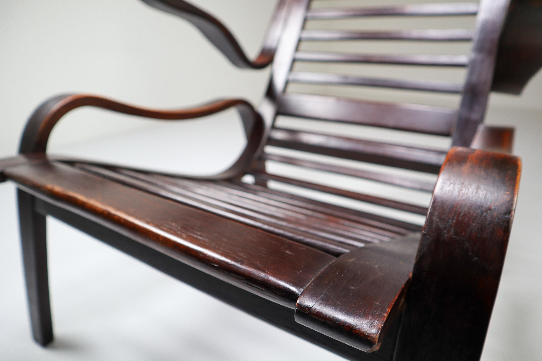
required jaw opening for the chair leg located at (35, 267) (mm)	41
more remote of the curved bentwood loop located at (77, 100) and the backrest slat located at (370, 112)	backrest slat
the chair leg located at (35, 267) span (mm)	290
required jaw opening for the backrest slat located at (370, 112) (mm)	54
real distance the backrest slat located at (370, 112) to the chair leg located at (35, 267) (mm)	835
